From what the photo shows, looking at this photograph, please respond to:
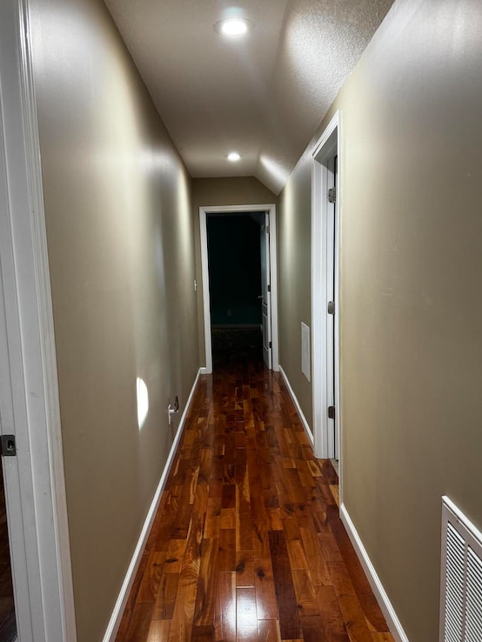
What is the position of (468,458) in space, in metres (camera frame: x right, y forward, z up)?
(0.52, 1.17, -0.32)

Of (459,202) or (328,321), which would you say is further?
(328,321)

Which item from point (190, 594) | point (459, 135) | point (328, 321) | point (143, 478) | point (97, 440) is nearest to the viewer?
point (459, 135)

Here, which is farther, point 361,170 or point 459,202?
point 361,170

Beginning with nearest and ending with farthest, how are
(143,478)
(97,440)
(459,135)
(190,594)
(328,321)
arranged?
(459,135)
(97,440)
(190,594)
(143,478)
(328,321)

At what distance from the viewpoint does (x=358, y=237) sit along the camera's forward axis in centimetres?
218

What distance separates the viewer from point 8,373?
1217 mm

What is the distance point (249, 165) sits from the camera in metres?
5.50

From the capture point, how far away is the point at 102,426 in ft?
5.72

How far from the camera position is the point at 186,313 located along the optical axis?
486 cm

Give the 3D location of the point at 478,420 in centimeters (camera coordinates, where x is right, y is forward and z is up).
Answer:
(52, 112, -22)

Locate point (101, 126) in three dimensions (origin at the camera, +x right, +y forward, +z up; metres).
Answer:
(-0.52, 1.92, 0.72)

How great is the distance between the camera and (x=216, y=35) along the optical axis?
93.9 inches

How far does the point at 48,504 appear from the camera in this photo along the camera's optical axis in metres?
1.25

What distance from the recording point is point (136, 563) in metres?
2.17

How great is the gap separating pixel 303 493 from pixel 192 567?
93cm

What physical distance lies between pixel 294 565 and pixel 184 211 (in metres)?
3.66

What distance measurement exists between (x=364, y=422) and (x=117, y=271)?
3.91 feet

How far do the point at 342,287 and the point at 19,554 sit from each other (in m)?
1.79

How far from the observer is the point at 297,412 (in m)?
4.46

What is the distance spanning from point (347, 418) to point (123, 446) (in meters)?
1.07

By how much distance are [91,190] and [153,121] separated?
170cm

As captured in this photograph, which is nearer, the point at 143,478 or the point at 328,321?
the point at 143,478
